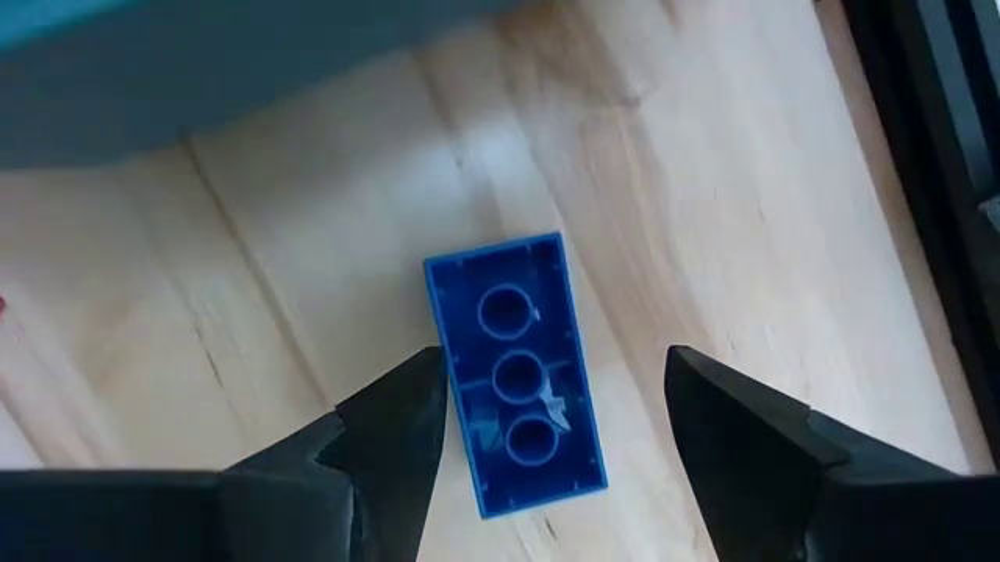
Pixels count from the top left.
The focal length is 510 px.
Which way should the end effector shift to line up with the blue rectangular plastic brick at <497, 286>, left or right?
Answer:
Left.
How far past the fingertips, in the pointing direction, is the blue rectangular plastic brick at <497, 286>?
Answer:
About 13 mm, forward only.
